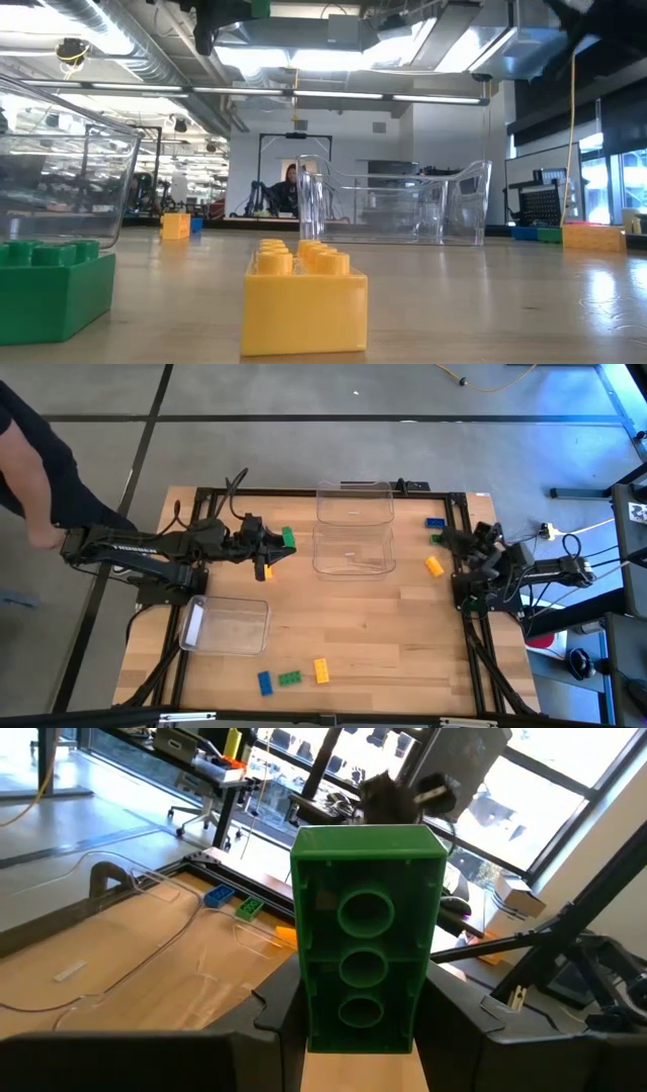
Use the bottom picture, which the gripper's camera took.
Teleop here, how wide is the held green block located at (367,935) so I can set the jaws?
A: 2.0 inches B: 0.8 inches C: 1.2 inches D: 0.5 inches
C
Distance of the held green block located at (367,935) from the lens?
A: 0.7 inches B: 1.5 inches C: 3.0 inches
C
